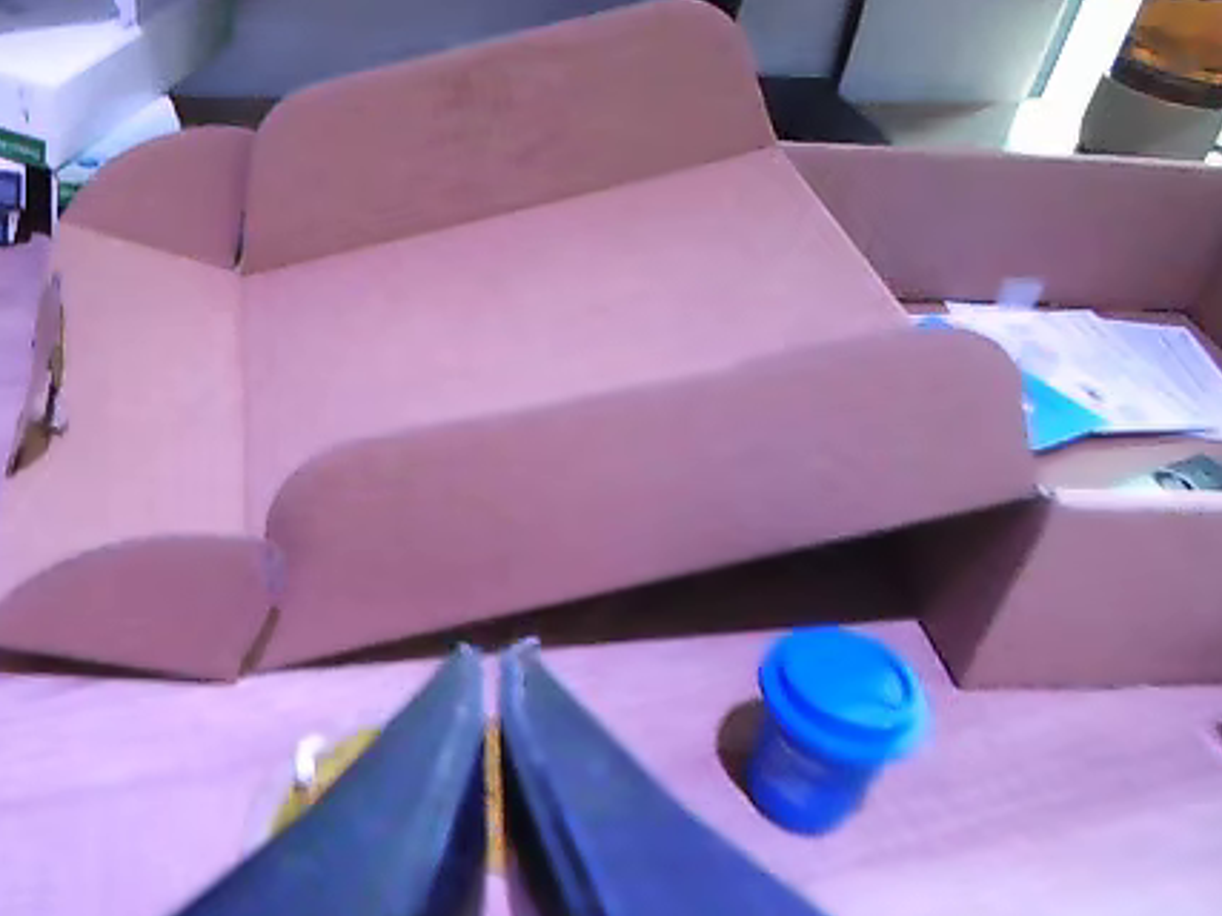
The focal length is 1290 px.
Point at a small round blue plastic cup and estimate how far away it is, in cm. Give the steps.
Position in the image: (842, 705)
Edge pixels: (749, 795), (888, 650)
Size in pixels = sqrt((888 - 749)**2 + (795 - 650)**2) = 201 px
Actual size ~ 4.8 cm
Distance from the camera = focal length * actual size / size in pixels = 1290 * 4.8 / 201 = 30.8 cm
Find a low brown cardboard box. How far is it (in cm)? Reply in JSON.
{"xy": [1091, 585], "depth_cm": 33.4}
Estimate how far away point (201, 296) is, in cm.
44.7
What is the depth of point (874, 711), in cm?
28.3
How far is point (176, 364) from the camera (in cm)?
40.6
